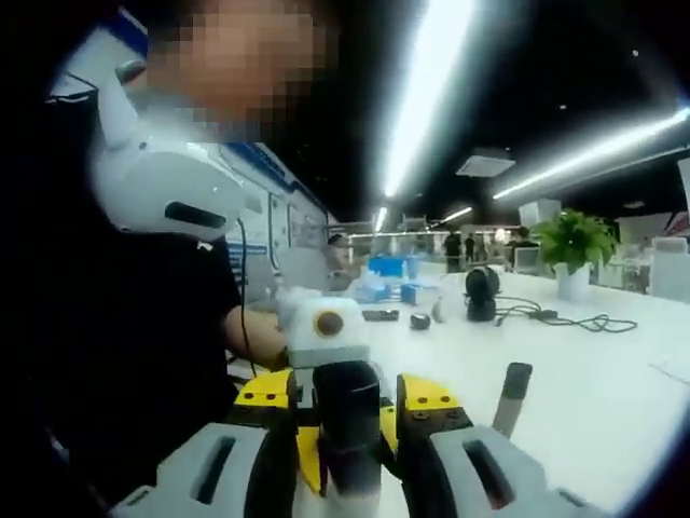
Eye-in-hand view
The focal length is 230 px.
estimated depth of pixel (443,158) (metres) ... 3.3
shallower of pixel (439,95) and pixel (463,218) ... pixel (439,95)
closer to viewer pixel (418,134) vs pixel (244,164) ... pixel (244,164)
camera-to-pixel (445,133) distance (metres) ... 2.6
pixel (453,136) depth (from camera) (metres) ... 2.7
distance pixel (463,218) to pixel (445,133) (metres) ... 2.5
